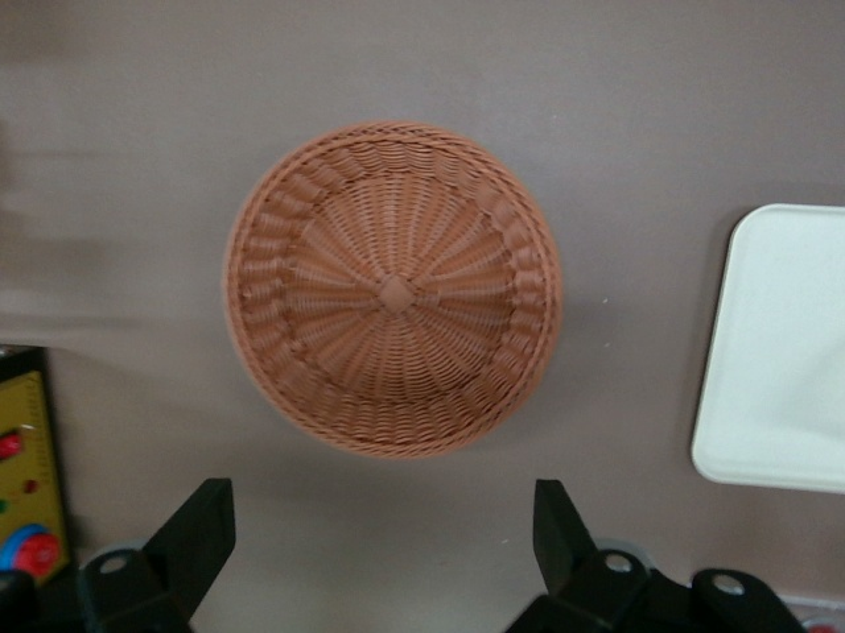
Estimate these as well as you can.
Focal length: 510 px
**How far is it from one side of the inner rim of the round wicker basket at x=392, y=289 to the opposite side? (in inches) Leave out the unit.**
10.7

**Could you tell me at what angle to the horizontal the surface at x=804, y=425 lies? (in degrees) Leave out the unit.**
0

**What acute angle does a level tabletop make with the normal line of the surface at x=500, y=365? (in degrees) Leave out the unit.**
38

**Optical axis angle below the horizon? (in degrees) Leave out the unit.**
77

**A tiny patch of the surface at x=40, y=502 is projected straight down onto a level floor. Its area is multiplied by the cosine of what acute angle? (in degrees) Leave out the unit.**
90

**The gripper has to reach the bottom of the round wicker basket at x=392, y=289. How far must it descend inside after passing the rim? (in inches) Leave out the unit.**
1.9

